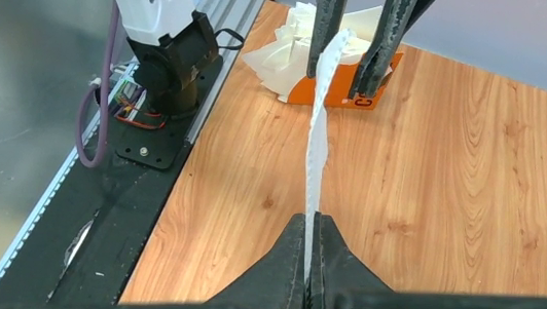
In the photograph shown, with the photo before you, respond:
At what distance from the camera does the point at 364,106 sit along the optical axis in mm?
637

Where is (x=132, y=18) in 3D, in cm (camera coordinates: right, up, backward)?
(-13.9, 13.4, -45.7)

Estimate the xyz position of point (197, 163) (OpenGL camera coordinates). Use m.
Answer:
(-0.094, -0.012, -0.572)

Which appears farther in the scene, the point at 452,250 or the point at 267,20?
the point at 267,20

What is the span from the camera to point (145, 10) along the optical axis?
0.438m

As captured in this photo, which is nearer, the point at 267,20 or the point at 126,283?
the point at 126,283

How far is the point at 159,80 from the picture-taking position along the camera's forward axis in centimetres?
49.7

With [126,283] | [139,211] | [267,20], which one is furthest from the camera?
[267,20]

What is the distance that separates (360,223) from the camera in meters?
0.549

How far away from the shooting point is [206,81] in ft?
2.067

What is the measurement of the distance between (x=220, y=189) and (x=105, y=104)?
167mm

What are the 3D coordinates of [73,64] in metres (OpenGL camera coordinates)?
(-0.270, 0.122, -0.630)

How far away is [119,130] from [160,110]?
5.7 centimetres

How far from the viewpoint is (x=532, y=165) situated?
0.617 meters

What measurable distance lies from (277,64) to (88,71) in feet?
0.845

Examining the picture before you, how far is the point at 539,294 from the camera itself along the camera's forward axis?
0.518 meters

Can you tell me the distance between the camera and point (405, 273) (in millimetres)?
519

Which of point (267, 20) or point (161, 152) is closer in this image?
point (161, 152)

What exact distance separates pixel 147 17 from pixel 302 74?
20.9 cm

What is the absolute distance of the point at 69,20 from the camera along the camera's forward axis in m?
0.671

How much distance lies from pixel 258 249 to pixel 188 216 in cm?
9.3

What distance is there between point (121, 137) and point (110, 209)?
97 mm

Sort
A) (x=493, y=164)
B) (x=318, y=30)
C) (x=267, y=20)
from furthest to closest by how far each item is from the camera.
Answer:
(x=267, y=20) → (x=493, y=164) → (x=318, y=30)
